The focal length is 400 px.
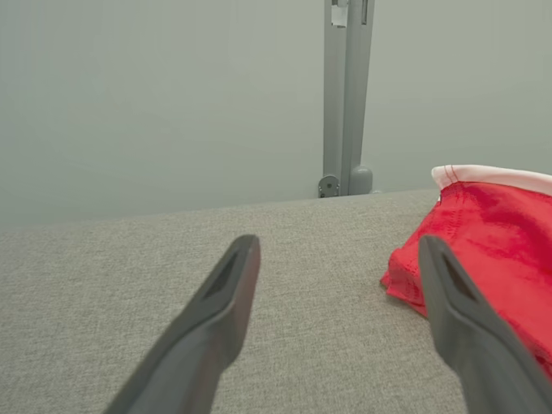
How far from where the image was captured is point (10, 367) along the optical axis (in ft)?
0.697

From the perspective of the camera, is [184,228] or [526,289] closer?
[526,289]

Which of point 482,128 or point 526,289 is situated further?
point 482,128

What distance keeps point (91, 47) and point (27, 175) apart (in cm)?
21.5

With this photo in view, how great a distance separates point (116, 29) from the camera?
20.82 inches

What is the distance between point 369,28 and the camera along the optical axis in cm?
56.4

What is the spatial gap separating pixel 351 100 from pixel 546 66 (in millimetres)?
336

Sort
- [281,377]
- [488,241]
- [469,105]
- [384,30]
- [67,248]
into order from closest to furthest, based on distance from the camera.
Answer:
[281,377]
[488,241]
[67,248]
[384,30]
[469,105]

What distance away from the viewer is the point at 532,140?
682 mm

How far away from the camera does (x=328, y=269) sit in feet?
0.860

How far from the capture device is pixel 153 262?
0.926 ft

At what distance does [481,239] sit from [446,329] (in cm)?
19.6

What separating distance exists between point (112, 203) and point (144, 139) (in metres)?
0.121

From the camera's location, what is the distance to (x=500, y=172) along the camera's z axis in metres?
0.270

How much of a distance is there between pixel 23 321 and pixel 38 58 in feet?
1.371

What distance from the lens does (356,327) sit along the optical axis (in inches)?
8.48

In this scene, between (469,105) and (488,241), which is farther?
(469,105)

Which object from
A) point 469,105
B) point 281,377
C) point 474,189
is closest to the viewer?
point 281,377

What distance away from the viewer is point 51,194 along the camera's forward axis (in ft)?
2.075

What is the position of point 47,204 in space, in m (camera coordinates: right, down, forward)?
(-0.342, -0.002, 0.641)

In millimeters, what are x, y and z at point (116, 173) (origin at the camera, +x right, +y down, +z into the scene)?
(-235, -50, 627)

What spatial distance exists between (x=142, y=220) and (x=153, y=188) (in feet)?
1.039

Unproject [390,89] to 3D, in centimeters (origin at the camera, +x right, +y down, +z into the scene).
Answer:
(17.9, -18.5, 61.4)
